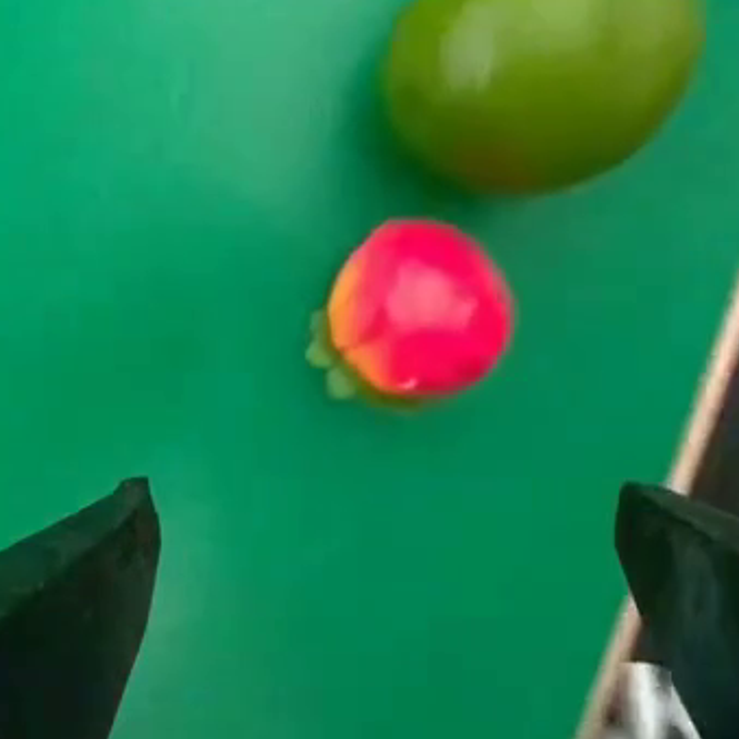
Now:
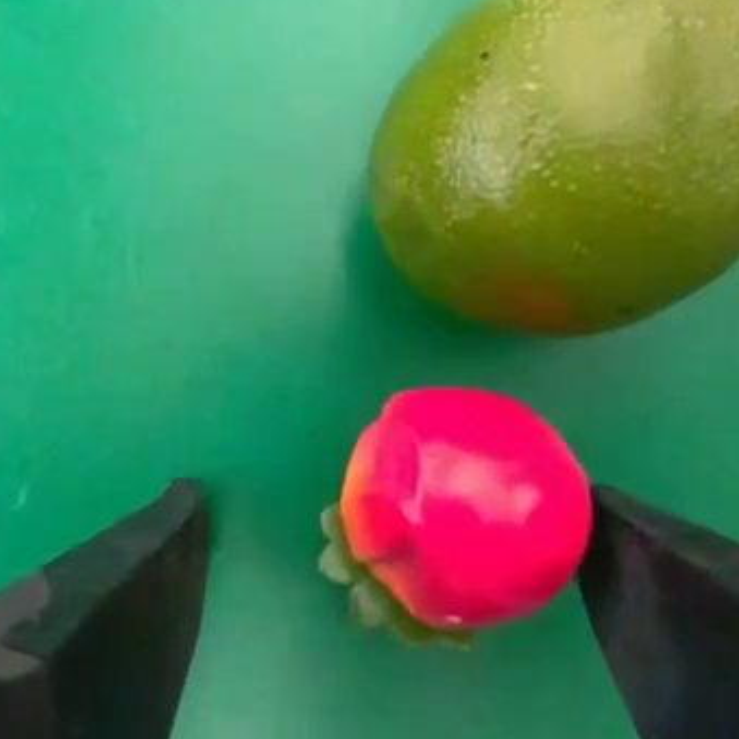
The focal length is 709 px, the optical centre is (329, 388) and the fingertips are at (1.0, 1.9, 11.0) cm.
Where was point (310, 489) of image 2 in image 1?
[305, 303]
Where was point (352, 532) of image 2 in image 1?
[335, 326]
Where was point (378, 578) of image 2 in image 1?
[351, 360]
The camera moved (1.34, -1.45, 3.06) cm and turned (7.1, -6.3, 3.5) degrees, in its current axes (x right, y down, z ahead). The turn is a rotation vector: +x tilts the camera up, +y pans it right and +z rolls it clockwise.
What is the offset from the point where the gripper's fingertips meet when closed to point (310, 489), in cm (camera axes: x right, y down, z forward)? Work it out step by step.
In image 1: (305, 303)
Lens distortion: small
Without the rotation = (305, 303) rotated by (-7.1, 6.3, -3.5) degrees = (381, 390)
Parallax in y = 390 - 489 = -99 px
Pixels from centre = 390 - 388 = 2 px
Depth = (focal length · move down - pixels from centre · move ahead) / parallax = (709 · (-1.45) - 2 · 3.06) / (-99) = (-1028.05 - 6.12) / (-99) = -1034.17 / (-99) = 10.4 cm
Right of the camera = (x - centre x) · depth / focal length = (310 - 329) · 10.4 / 709 = -0.3 cm
Down from the camera = (y - centre y) · depth / focal length = (489 - 388) · 10.4 / 709 = 1.5 cm
From the fingertips = (right, down, depth) - fingertips = (-0.3, 1.5, 10.4) - (1.0, 1.9, 11.0) = (-1.3, -0.4, -0.6) cm
Is that point where the fingertips would close? yes
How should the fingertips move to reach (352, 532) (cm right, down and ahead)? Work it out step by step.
In image 1: (335, 326)
Lens distortion: small
Without the rotation = (335, 326) rotated by (-7.1, 6.3, -3.5) degrees = (412, 411)
Parallax in y = 411 - 532 = -121 px
Pixels from centre = 411 - 388 = 23 px
Depth = (focal length · move down - pixels from centre · move ahead) / parallax = (709 · (-1.45) - 23 · 3.06) / (-121) = (-1028.05 - 70.38) / (-121) = -1098.43 / (-121) = 9.1 cm
Right of the camera = (x - centre x) · depth / focal length = (352 - 329) · 9.1 / 709 = 0.3 cm
Down from the camera = (y - centre y) · depth / focal length = (532 - 388) · 9.1 / 709 = 1.8 cm
From the fingertips = (right, down, depth) - fingertips = (0.3, 1.8, 9.1) - (1.0, 1.9, 11.0) = (-0.7, -0.1, -1.9) cm
Is that point where the fingertips would close? yes
